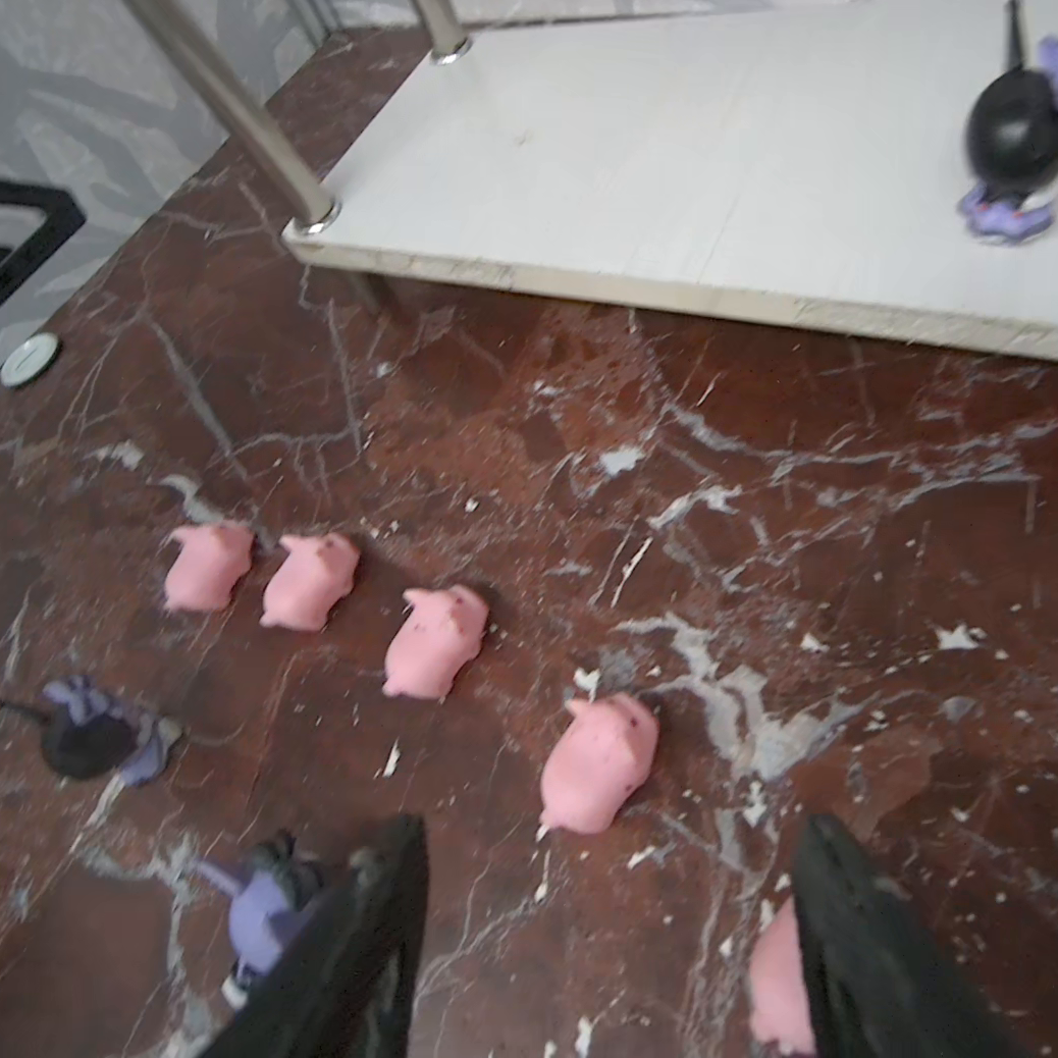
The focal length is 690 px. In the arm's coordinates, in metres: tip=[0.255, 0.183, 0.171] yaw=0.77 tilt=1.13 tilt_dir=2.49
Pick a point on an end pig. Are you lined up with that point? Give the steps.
End pig: at (775, 983)
Where the gripper would land if it went straight down: (757, 941)
Gap right in the image ~ 0.007 m
Gap up in the image ~ -0.011 m
Image right, in the arm's axes = (cos(yaw), sin(yaw)) = (cos(0.77), sin(0.77)) = (0.718, 0.696)
Image up, in the arm's axes = (-sin(yaw), cos(yaw)) = (-0.696, 0.718)
Move = gap right * image right + gap up * image up = 0.007 * (0.718, 0.696) + (-0.011) * (-0.696, 0.718) = (0.013, -0.003) m
New position = tip + move = (0.255, 0.183) + (0.013, -0.003) = (0.268, 0.180) m
Distance to move = sqrt(0.013**2 + (-0.003)**2) = 0.013 m
Lined up (within 0.02 m)? 0.013 < 0.02, so yes
